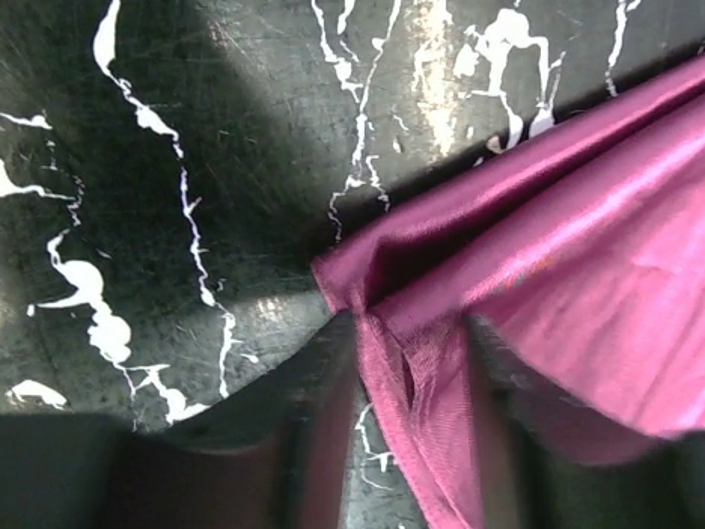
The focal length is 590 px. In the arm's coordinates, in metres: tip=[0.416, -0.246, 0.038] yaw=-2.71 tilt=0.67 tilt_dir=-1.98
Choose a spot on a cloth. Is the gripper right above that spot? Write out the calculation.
Cloth: pixel (653, 249)
Going straight down, the gripper lands at: (378, 290)
Error right in the image ≈ 0.110 m
Error up in the image ≈ -0.011 m, ignoring height (the point only appears above the landing spot because of the viewpoint)
Image right, in the arm's axes = (cos(yaw), sin(yaw)) = (cos(-2.71), sin(-2.71)) = (-0.908, -0.418)
Image up, in the arm's axes = (-sin(yaw), cos(yaw)) = (0.418, -0.908)
Move = error right * image right + error up * image up = 0.110 * (-0.908, -0.418) + (-0.011) * (0.418, -0.908) = (-0.104, -0.036) m
Target = tip + move = (0.416, -0.246) + (-0.104, -0.036) = (0.312, -0.282) m
Length of the move = sqrt((-0.104)^2 + (-0.036)^2) = 0.110 m
Lined up (within 0.02 m)? 0.110 >= 0.02, so no
